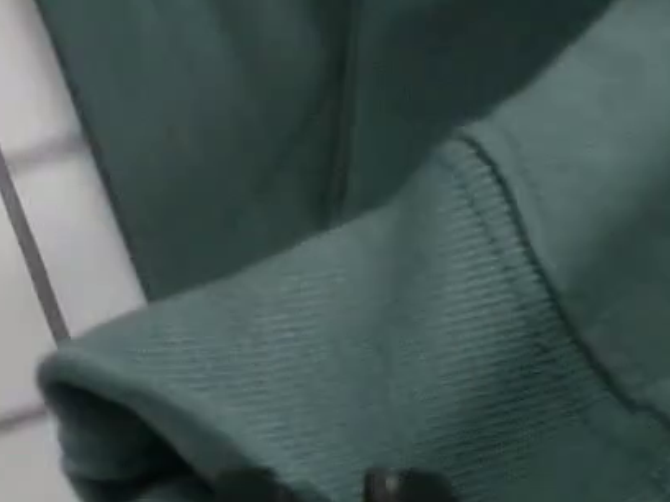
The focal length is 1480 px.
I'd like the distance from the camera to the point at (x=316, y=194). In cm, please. 22.6 centimetres.
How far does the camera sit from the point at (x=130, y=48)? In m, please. Somewhere near 0.227 metres.
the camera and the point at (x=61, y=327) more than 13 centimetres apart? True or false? true
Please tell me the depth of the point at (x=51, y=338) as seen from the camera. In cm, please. It's about 22.8 centimetres away.
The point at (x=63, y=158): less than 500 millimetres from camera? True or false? true
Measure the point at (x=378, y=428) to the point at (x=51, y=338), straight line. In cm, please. It's about 9.2 centimetres.
